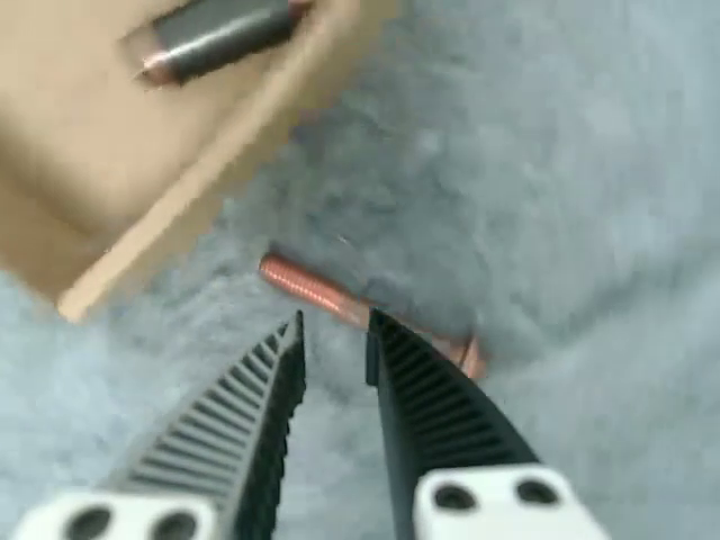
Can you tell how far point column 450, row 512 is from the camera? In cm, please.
7.3
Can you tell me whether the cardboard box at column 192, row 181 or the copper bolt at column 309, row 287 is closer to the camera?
cardboard box
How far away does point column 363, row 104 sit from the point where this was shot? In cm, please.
15.1
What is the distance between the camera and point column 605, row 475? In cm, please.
16.1
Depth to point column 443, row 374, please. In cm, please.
10.5
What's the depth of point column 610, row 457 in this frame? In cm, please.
16.1
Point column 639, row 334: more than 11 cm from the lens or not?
Yep
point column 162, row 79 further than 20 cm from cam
Nope
